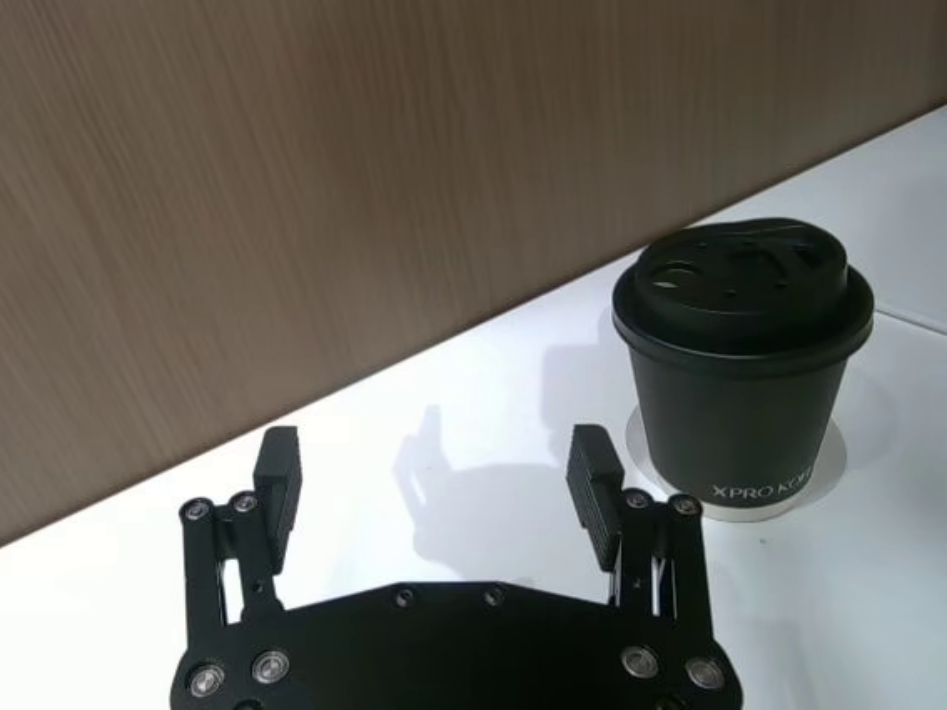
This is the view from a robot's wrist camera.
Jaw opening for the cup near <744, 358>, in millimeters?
82 millimeters or so.
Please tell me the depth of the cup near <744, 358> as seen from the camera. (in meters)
0.211 meters, roughly.
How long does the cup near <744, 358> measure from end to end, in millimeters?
Around 116 millimeters, longest side.
